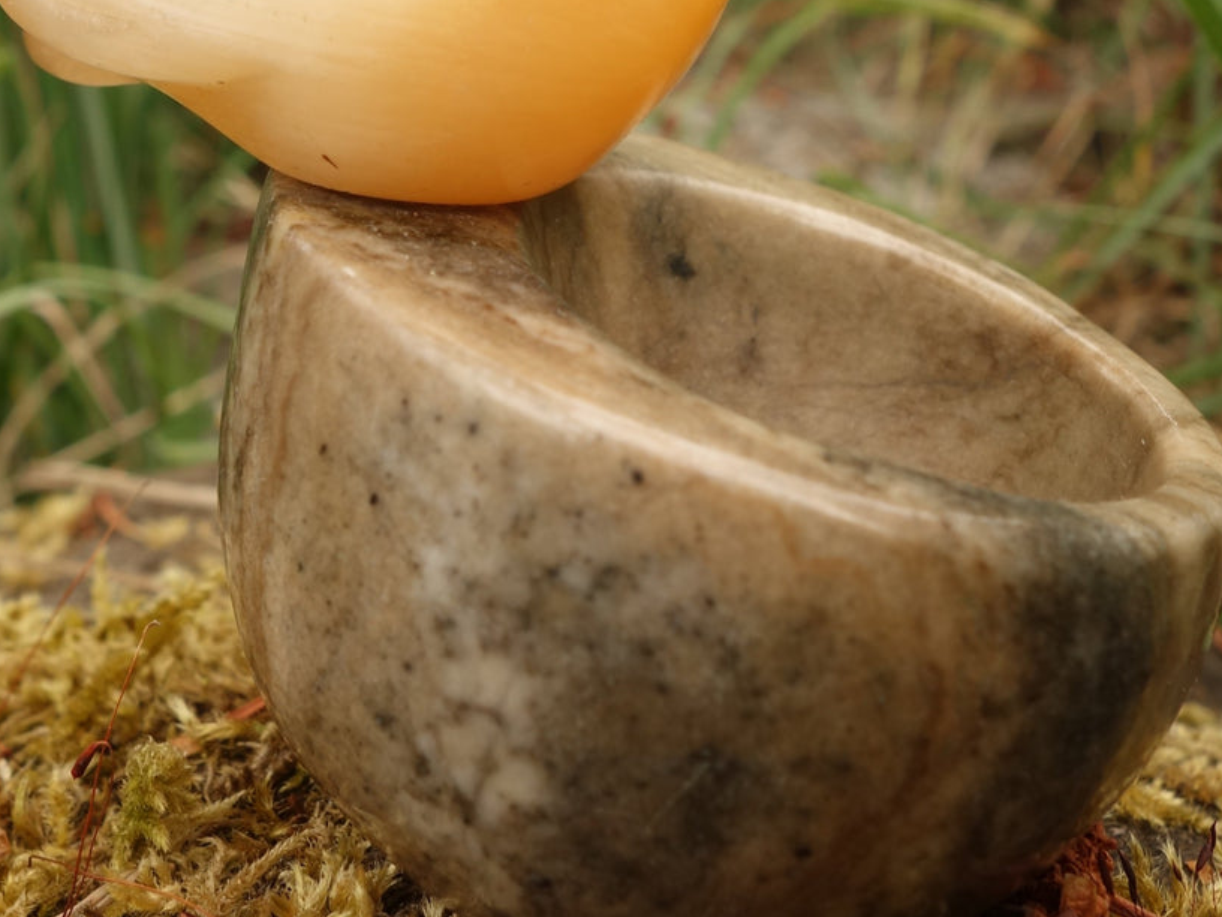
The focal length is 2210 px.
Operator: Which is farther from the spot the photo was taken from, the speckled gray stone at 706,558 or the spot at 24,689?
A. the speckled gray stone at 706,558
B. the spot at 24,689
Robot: B
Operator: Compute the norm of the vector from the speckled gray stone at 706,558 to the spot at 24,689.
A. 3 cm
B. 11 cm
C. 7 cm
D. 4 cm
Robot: B
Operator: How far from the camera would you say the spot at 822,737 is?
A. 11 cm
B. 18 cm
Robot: B
